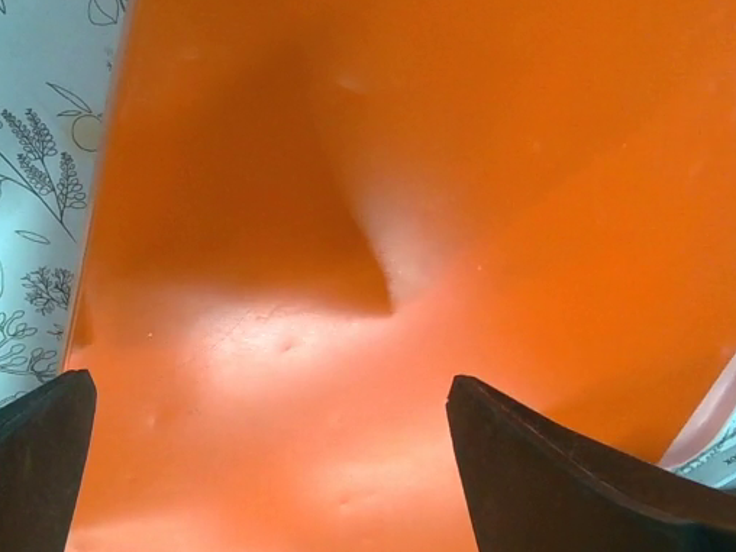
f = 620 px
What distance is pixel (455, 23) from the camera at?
About 14.6 centimeters
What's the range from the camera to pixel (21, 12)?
About 16.2 centimeters
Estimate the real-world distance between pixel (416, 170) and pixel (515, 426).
About 7.1 centimeters
